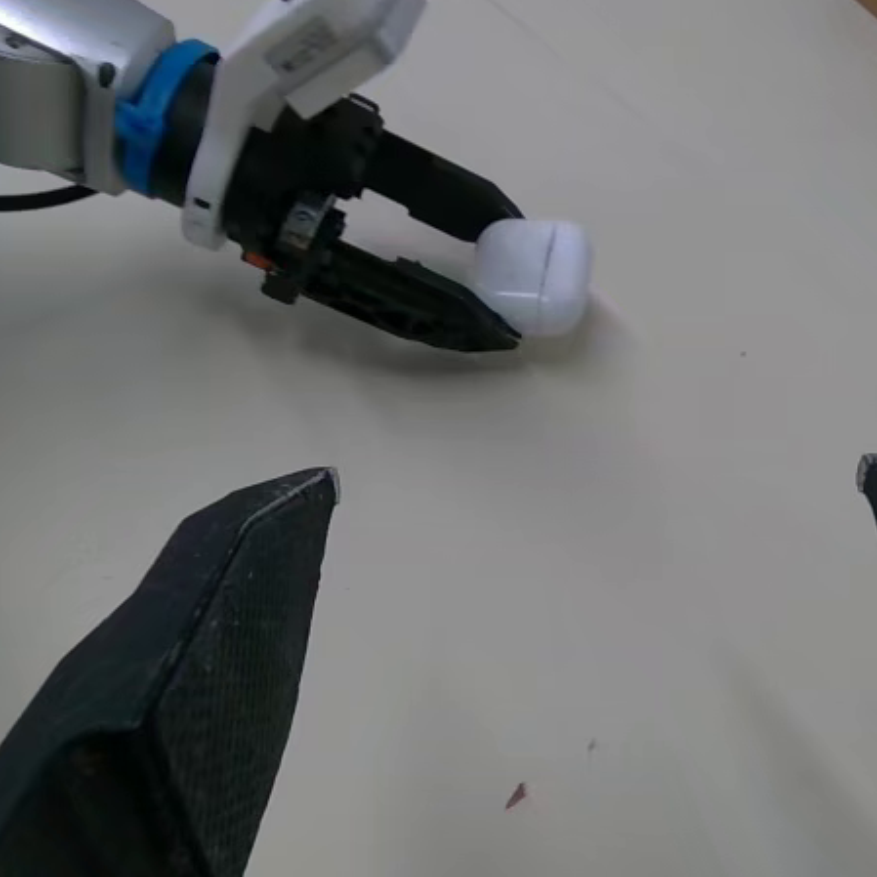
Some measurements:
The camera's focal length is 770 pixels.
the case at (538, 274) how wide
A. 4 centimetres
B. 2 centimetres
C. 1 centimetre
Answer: A
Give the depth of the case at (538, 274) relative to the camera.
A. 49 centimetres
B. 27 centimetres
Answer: B
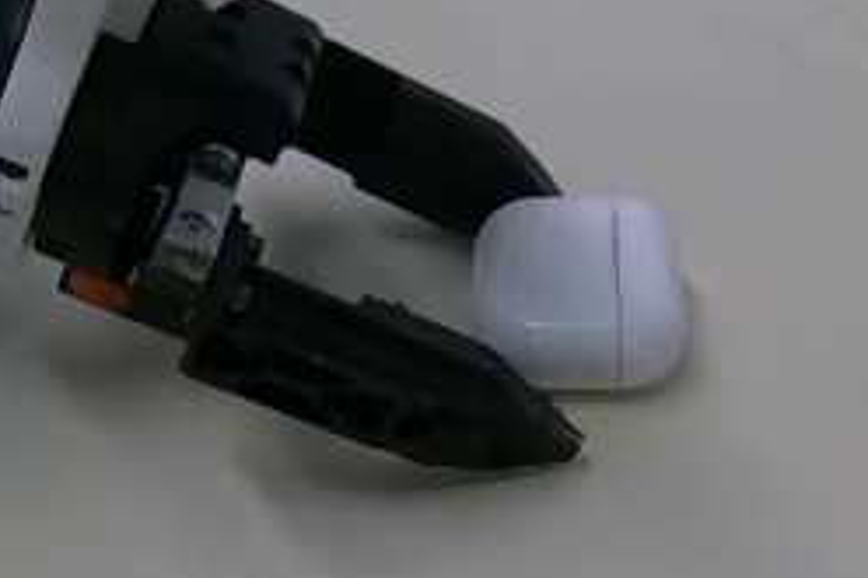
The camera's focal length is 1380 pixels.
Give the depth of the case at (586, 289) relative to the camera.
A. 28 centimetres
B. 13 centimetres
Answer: A
